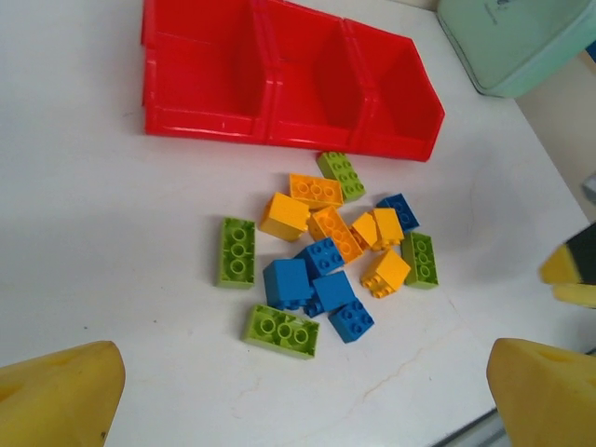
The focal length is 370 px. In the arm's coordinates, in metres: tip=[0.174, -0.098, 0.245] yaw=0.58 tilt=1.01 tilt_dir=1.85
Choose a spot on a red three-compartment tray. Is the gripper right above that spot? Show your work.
Red three-compartment tray: pixel (264, 72)
Going straight down, the gripper lands at: (177, 401)
Gap right in the picture ~ 0.031 m
Gap up in the picture ~ 0.300 m
Picture right, in the arm's axes = (cos(yaw), sin(yaw)) = (cos(0.58), sin(0.58)) = (0.836, 0.548)
Picture up, in the arm's axes = (-sin(yaw), cos(yaw)) = (-0.548, 0.836)
Move = gap right * picture right + gap up * picture up = 0.031 * (0.836, 0.548) + 0.300 * (-0.548, 0.836) = (-0.138, 0.268) m
New position = tip + move = (0.174, -0.098) + (-0.138, 0.268) = (0.036, 0.170) m
Distance to move = sqrt((-0.138)**2 + 0.268**2) = 0.301 m
Lined up (within 0.02 m)? 0.301 >= 0.02, so no
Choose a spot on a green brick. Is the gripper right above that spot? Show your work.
Green brick: pixel (274, 330)
Going straight down, the gripper lands at: (177, 401)
Gap right in the picture ~ 0.071 m
Gap up in the picture ~ 0.056 m
Picture right, in the arm's axes = (cos(yaw), sin(yaw)) = (cos(0.58), sin(0.58)) = (0.836, 0.548)
Picture up, in the arm's axes = (-sin(yaw), cos(yaw)) = (-0.548, 0.836)
Move = gap right * picture right + gap up * picture up = 0.071 * (0.836, 0.548) + 0.056 * (-0.548, 0.836) = (0.029, 0.086) m
New position = tip + move = (0.174, -0.098) + (0.029, 0.086) = (0.203, -0.012) m
Distance to move = sqrt(0.029**2 + 0.086**2) = 0.091 m
Lined up (within 0.02 m)? 0.091 >= 0.02, so no
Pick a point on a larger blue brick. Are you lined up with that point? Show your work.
Larger blue brick: pixel (284, 275)
Going straight down, the gripper lands at: (177, 401)
Gap right in the picture ~ 0.075 m
Gap up in the picture ~ 0.103 m
Picture right, in the arm's axes = (cos(yaw), sin(yaw)) = (cos(0.58), sin(0.58)) = (0.836, 0.548)
Picture up, in the arm's axes = (-sin(yaw), cos(yaw)) = (-0.548, 0.836)
Move = gap right * picture right + gap up * picture up = 0.075 * (0.836, 0.548) + 0.103 * (-0.548, 0.836) = (0.006, 0.127) m
New position = tip + move = (0.174, -0.098) + (0.006, 0.127) = (0.180, 0.029) m
Distance to move = sqrt(0.006**2 + 0.127**2) = 0.127 m
Lined up (within 0.02 m)? 0.127 >= 0.02, so no
